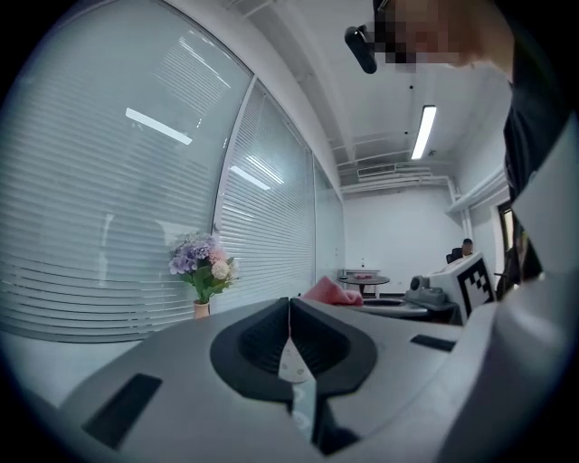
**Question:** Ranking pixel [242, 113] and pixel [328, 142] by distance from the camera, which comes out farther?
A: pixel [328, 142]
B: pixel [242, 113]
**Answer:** A

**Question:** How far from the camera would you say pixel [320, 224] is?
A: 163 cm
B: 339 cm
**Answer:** A

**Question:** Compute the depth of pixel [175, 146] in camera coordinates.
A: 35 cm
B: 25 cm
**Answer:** A

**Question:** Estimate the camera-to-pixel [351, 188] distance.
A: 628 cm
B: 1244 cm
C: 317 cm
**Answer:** C

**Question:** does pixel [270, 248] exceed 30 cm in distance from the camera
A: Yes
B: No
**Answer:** A

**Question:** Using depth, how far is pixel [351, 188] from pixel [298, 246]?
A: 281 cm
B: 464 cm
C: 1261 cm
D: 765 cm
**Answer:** A

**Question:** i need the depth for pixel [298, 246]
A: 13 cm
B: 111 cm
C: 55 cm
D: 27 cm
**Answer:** B

